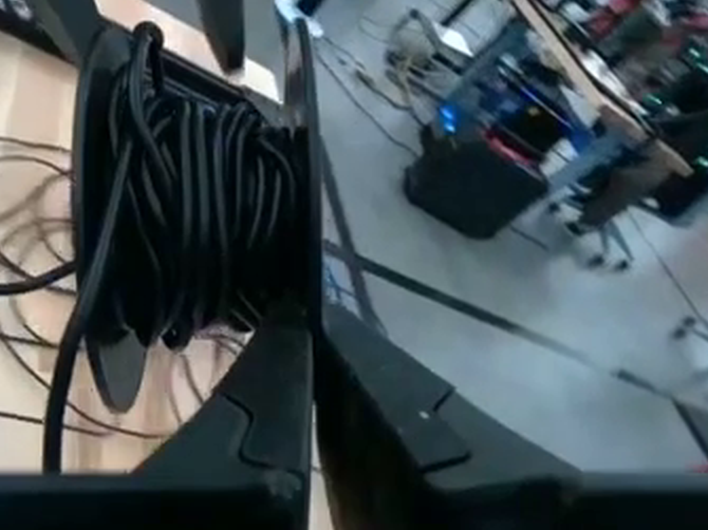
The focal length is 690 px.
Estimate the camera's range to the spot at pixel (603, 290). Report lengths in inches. 150.0 in
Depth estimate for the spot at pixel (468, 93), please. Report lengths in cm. 358.9 cm
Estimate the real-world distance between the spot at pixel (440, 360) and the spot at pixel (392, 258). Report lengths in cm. 40.6 cm
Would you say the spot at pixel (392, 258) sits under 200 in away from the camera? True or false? True
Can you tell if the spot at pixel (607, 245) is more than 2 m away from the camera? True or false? True
